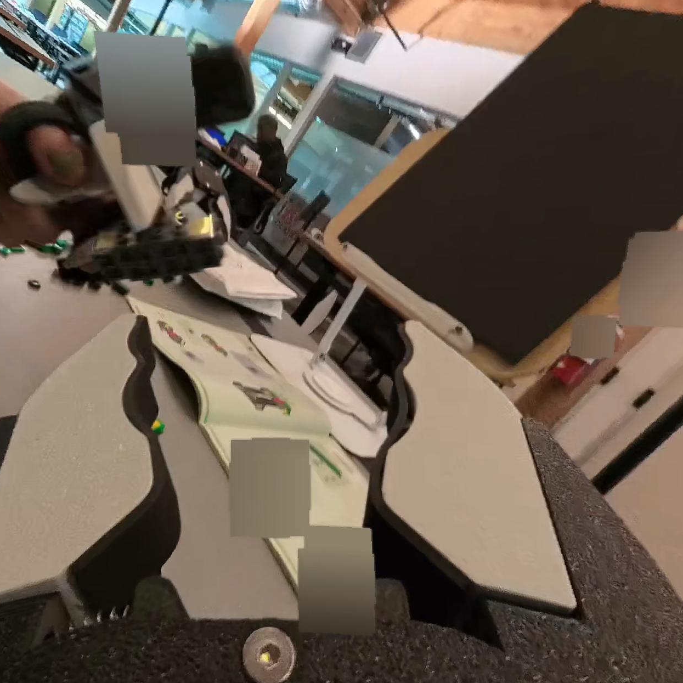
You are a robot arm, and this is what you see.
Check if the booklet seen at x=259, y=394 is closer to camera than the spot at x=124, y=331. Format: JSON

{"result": false}

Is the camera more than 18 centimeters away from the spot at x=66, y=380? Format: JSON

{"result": false}

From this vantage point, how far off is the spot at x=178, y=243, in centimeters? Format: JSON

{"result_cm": 16.8}

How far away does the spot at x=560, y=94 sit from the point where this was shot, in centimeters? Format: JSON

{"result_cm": 58.9}

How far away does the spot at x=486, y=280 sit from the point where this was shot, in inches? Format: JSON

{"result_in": 20.0}

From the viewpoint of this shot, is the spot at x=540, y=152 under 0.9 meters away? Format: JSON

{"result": true}

